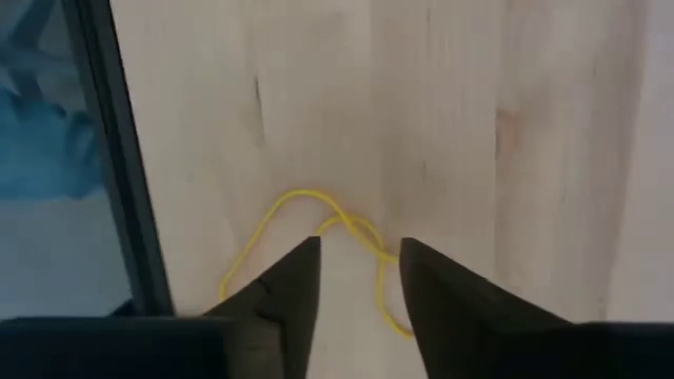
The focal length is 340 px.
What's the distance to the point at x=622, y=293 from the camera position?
14.2 centimeters or so.
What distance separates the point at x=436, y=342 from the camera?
Around 7.9 centimeters.
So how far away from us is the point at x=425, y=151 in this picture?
I'd estimate 13.7 centimeters.
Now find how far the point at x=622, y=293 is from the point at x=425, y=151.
Straight line: 10.3 centimeters.
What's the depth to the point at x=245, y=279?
I'd estimate 15.8 centimeters.
